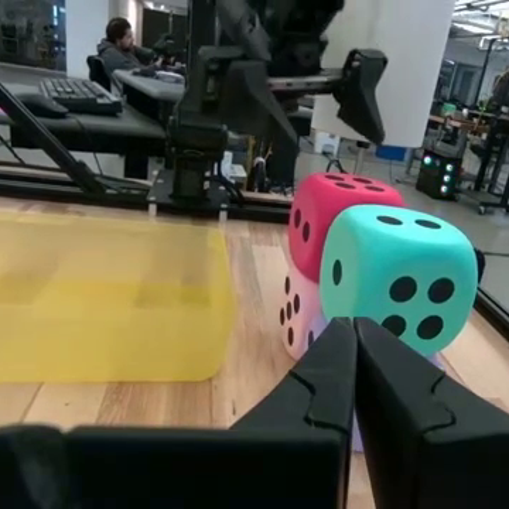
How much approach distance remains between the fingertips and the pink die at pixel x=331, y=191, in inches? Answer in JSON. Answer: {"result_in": 9.5}
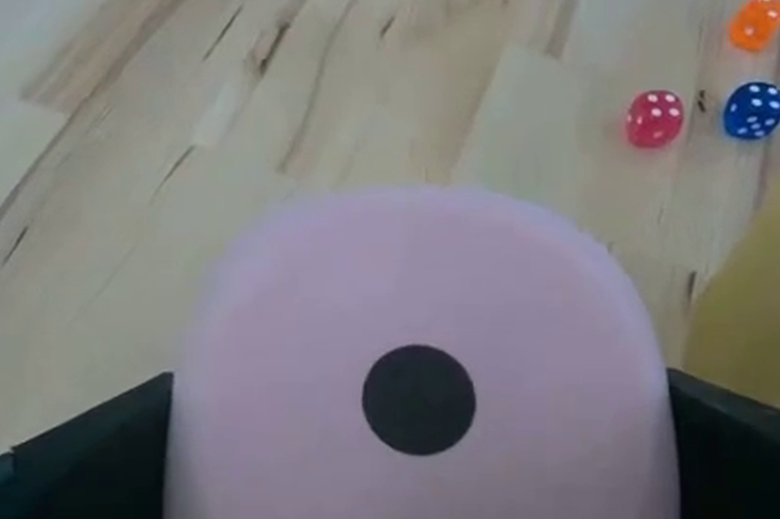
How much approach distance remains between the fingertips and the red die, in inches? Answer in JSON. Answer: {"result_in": 4.6}
